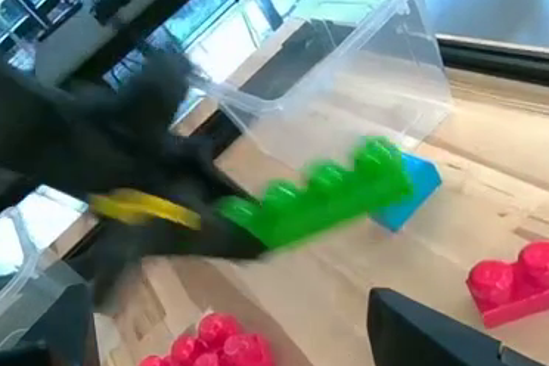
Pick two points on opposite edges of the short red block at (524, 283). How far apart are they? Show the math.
Real span: about 3.5 cm
Edge pixels: (517, 261), (535, 312)
Apparent span = sqrt((535 - 517)^2 + (312 - 261)^2) = 54 px
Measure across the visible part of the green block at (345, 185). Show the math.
Real span: about 10.5 cm
Edge pixels: (243, 226), (402, 163)
Apparent span = sqrt((402 - 243)^2 + (226 - 163)^2) = 171 px
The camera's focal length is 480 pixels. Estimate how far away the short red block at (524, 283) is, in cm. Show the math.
Depth = focal length * real span / apparent span = 480 * 3.5 / 54 = 31.1 cm
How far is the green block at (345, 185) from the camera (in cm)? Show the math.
Depth = focal length * real span / apparent span = 480 * 10.5 / 171 = 29.5 cm
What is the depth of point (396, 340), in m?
0.09
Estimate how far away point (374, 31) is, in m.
0.37
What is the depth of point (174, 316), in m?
0.52
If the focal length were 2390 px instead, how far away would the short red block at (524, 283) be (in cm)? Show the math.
Depth = focal length * real span / apparent span = 2390 * 3.5 / 54 = 154.9 cm
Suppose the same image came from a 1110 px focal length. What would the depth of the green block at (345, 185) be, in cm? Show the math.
Depth = focal length * real span / apparent span = 1110 * 10.5 / 171 = 68.2 cm
